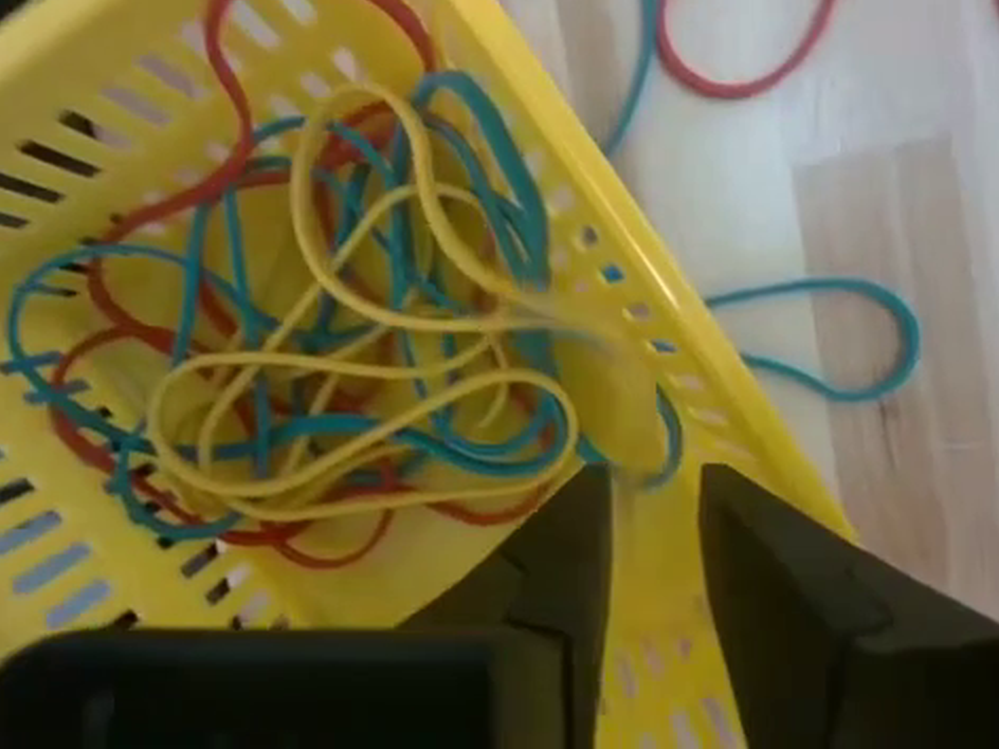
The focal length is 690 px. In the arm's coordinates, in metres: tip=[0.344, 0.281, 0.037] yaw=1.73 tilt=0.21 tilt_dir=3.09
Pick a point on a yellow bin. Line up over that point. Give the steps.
Yellow bin: at (22, 178)
Where the gripper would land: (634, 439)
Error right in the image ≈ -0.096 m
Error up in the image ≈ 0.048 m
Image right, in the arm's axes = (cos(yaw), sin(yaw)) = (cos(1.73), sin(1.73)) = (-0.159, 0.987)
Image up, in the arm's axes = (-sin(yaw), cos(yaw)) = (-0.987, -0.159)
Move = error right * image right + error up * image up = -0.096 * (-0.159, 0.987) + 0.048 * (-0.987, -0.159) = (-0.032, -0.102) m
New position = tip + move = (0.344, 0.281) + (-0.032, -0.102) = (0.312, 0.179) m
Length of the move = sqrt((-0.032)^2 + (-0.102)^2) = 0.107 m
Already lined up (within 0.02 m)? 0.107 >= 0.02, so no
